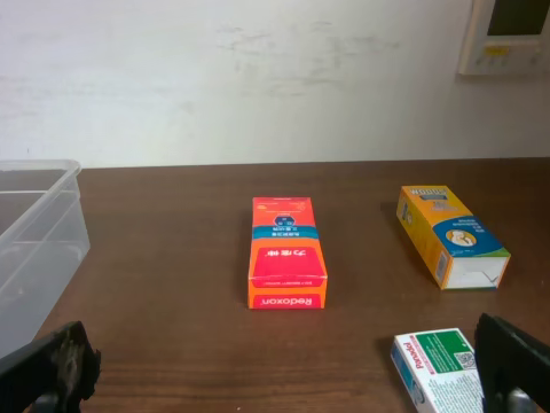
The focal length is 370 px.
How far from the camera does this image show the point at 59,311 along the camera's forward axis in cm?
33.4

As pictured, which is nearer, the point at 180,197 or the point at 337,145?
the point at 180,197

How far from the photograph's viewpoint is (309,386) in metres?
0.27

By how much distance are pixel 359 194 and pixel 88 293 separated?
36.5cm

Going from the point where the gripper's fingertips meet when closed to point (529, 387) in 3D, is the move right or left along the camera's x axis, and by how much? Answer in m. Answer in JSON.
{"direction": "right", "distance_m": 0.050}

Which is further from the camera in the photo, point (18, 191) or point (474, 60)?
point (474, 60)

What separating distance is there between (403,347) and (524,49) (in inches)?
20.80

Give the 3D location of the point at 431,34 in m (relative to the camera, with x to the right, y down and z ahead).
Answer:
(0.232, -0.254, 0.551)

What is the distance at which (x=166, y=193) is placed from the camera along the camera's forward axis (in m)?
0.54

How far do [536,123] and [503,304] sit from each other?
43.6 centimetres

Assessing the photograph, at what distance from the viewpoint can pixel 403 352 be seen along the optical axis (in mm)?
270

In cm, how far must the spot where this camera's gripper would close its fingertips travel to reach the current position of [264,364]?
21.2

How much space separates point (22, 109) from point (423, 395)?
646 millimetres

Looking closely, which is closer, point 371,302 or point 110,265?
point 371,302

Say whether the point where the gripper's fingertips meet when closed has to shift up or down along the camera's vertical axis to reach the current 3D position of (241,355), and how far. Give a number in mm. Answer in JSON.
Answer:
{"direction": "down", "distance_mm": 84}

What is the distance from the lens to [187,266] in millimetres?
391

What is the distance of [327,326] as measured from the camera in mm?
321

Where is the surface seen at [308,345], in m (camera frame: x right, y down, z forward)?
(0.027, 0.114, 0.304)

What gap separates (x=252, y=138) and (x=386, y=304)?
1.192 feet

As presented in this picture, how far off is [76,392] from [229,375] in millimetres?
214

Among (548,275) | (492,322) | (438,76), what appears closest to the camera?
(492,322)

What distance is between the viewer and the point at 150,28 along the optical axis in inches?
20.49

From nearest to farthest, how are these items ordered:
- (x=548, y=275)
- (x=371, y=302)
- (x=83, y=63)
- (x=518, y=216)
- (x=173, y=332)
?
(x=173, y=332), (x=371, y=302), (x=548, y=275), (x=518, y=216), (x=83, y=63)

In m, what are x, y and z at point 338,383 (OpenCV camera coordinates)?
(0.047, 0.130, 0.274)

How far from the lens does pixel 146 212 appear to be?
19.31 inches

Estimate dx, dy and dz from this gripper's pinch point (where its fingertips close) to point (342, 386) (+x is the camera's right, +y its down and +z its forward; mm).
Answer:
(51, 97, 177)

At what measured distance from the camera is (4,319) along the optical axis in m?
0.27
